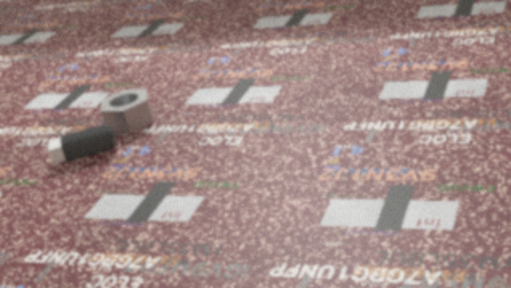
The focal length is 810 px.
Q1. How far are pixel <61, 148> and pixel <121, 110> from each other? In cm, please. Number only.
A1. 5.8

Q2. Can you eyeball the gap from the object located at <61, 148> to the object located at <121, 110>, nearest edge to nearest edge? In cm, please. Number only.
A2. 1.3

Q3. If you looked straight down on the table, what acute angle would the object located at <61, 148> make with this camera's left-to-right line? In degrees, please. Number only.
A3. 12

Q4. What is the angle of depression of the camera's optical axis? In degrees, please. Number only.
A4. 27

